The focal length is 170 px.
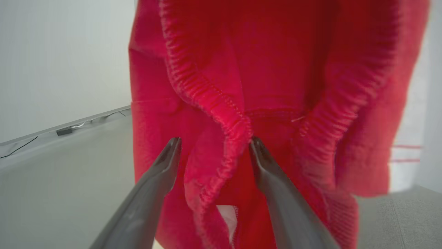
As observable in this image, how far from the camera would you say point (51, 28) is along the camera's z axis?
49.6 centimetres

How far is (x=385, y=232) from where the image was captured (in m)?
0.312

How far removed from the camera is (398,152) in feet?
1.461

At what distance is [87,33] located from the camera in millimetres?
567

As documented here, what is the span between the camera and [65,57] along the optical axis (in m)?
0.547

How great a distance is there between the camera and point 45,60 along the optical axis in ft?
1.683

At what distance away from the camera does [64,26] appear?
1.692ft
